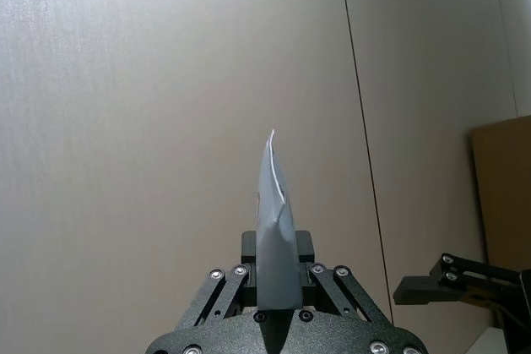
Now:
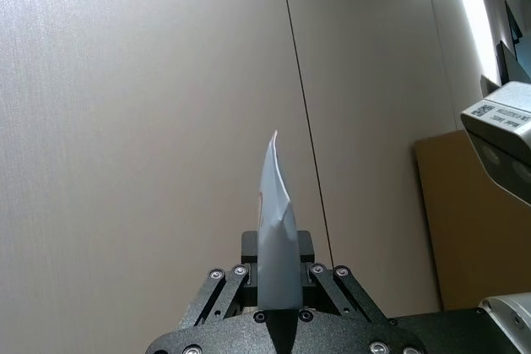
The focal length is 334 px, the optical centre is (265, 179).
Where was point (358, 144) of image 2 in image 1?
[411, 136]
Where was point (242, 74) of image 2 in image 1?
[297, 68]
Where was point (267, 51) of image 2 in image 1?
[320, 43]
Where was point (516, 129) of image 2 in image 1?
out of view
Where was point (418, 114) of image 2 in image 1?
[475, 102]
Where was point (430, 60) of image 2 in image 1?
[490, 43]
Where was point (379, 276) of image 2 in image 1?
[432, 271]
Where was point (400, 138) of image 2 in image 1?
[455, 128]
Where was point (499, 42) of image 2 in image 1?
out of view
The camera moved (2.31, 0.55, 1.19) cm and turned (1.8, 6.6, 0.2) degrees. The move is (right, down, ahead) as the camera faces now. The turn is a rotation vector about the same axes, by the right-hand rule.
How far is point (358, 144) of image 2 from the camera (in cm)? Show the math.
In image 1: (411, 136)
Lens distortion: small
Corrected for the turn = (411, 136) rotated by (-1.8, -6.6, -0.2) degrees = (367, 148)
Shift in x = 367 - 358 = 9 px, too small to triangulate
Estimated depth: about 69.7 cm
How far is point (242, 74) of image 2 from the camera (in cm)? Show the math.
In image 1: (297, 68)
Lens distortion: small
Corrected for the turn = (297, 68) rotated by (-1.8, -6.6, -0.2) degrees = (258, 80)
Shift in x = 258 - 242 = 16 px
Pixels from centre = 258 - 265 = -7 px
Depth = (focal length * move right - pixels from centre * move ahead) / shift = (334 * 2.31 - (-7) * 1.19) / 16 = (771.54 - (-8.33)) / 16 = 779.87 / 16 = 48.7 cm
